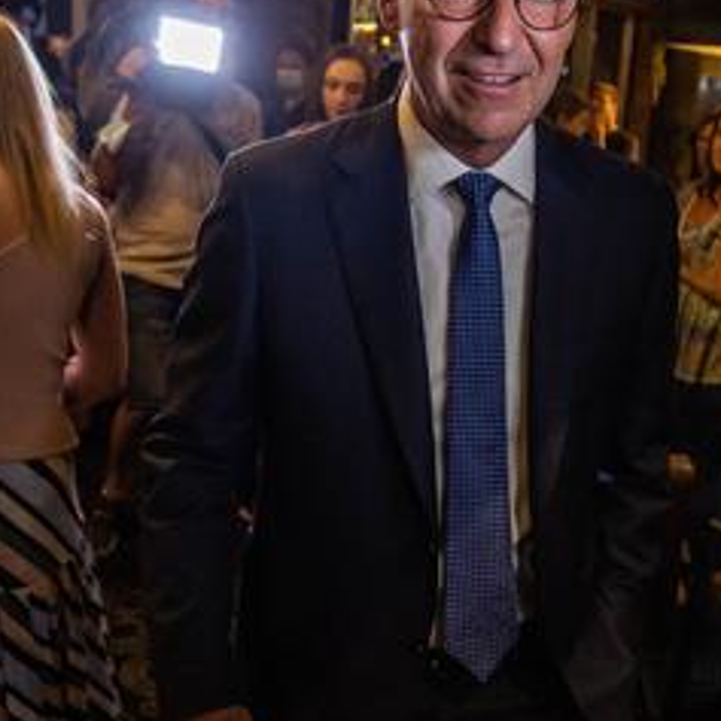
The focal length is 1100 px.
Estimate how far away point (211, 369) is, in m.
0.908
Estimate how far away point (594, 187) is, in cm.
101.8
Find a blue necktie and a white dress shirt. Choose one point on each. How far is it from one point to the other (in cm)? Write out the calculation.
Blue necktie: pixel (476, 448), depth ≈ 94.5 cm
White dress shirt: pixel (436, 284), depth ≈ 97.3 cm
Offset in the image plane ≈ 14.6 cm
Depth offset = 97.3 - 94.5 = 2.8 cm
Straight-line distance = √(offset in the image plane² + depth offset²) = √(14.6² + 2.8²) = 14.9 cm
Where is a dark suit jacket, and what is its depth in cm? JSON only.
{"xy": [369, 448], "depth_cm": 92.3}
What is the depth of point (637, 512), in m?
1.051
